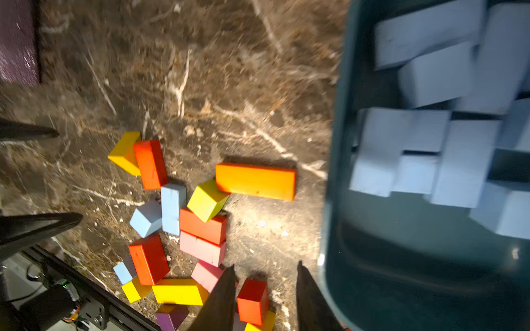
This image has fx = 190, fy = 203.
<question>To put the dark teal tray at 415,269 at the image centre by turning the camera, should the camera turn left or right?</question>
<answer>right</answer>
<question>Suppose someone rolled the long orange bar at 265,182 directly at the pale blue block at 146,219. Would it head toward the left or right of the photo?</question>
<answer>left</answer>
<question>Which way would a fan aimed from the long orange bar at the pale blue block at 146,219 push the air, left or right as seen by the camera?</question>
<answer>left</answer>
